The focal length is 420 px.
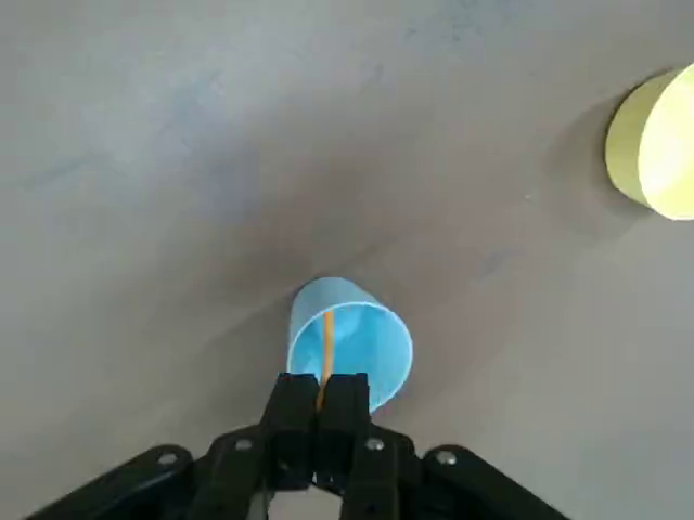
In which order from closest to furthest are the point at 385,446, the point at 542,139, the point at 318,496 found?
1. the point at 385,446
2. the point at 542,139
3. the point at 318,496

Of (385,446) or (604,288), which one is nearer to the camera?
(385,446)

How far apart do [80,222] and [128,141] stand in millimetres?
61

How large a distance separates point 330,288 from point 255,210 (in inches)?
2.94

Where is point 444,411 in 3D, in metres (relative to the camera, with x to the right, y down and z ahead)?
(0.086, 0.135, 0.384)

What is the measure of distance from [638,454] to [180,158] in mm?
560

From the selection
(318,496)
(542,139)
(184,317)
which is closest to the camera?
(184,317)

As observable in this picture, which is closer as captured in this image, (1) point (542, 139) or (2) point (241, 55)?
(2) point (241, 55)

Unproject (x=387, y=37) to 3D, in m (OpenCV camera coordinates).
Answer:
(0.025, -0.150, 0.275)

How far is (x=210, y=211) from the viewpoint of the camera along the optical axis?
0.283 m

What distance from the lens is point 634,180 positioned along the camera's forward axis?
12.29 inches

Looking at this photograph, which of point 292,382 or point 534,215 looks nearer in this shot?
point 292,382

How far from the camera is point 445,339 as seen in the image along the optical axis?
360 millimetres

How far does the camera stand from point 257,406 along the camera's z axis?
13.27 inches

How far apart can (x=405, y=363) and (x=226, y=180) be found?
167mm

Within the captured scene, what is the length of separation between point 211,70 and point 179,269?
0.131 metres

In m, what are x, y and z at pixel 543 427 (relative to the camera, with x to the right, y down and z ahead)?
(0.196, 0.166, 0.423)

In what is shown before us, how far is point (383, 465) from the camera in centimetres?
9.4

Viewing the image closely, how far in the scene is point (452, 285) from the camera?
0.345 metres

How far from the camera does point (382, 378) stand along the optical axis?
0.911 ft

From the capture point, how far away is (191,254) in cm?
28.8

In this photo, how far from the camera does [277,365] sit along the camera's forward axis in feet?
1.082

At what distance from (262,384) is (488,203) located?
229 millimetres
